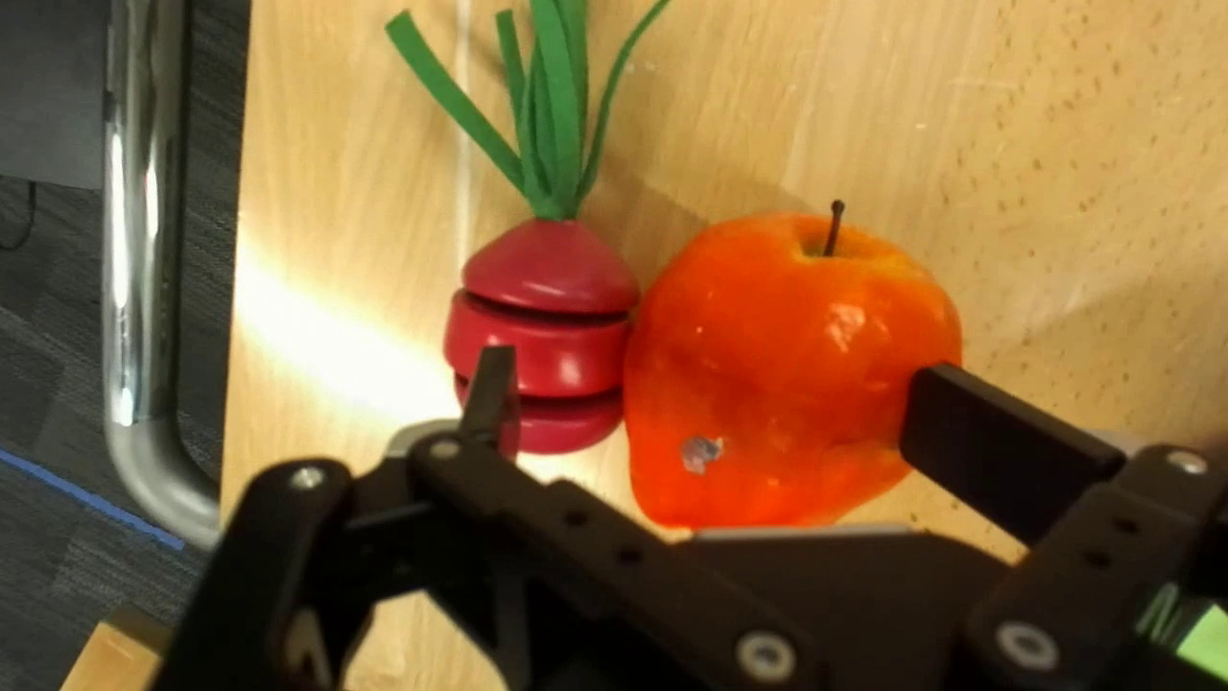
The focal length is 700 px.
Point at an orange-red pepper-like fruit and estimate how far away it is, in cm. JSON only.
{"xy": [786, 326], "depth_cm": 14.3}
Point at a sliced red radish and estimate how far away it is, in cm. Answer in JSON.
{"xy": [542, 345], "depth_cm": 16.9}
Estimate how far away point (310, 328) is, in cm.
23.4
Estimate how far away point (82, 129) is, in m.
0.373
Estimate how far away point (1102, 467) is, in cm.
11.2
